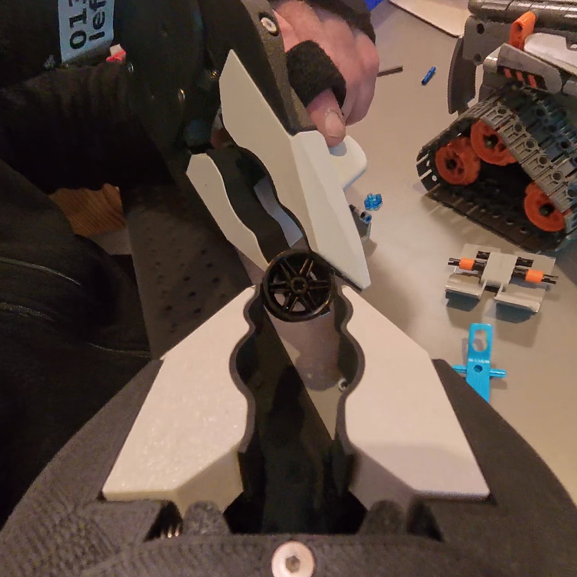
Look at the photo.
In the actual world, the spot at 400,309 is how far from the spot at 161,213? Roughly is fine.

around 28cm

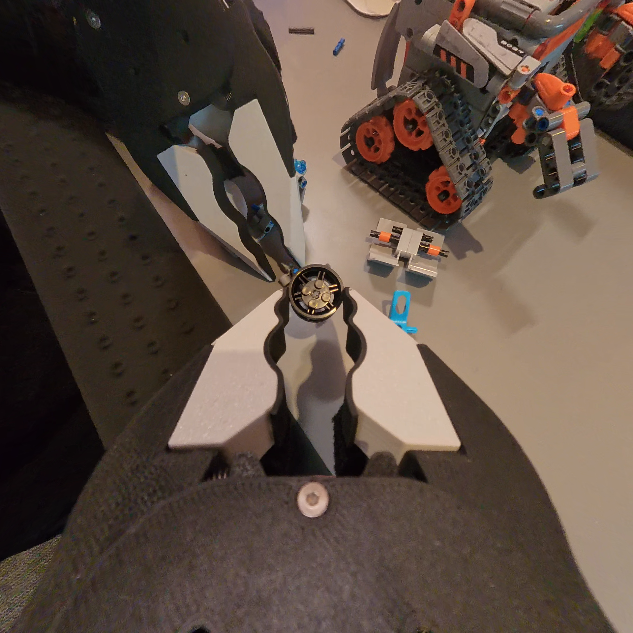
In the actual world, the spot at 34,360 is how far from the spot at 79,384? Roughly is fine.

around 9cm

